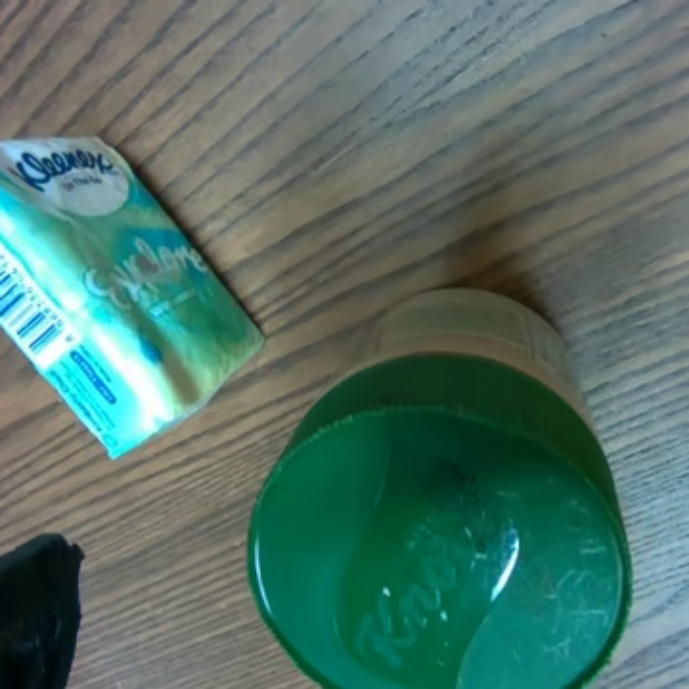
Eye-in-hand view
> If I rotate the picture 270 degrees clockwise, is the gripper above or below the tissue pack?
above
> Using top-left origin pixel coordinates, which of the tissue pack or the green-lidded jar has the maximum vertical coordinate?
the green-lidded jar
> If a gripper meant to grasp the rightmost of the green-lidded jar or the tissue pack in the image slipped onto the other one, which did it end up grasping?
the tissue pack
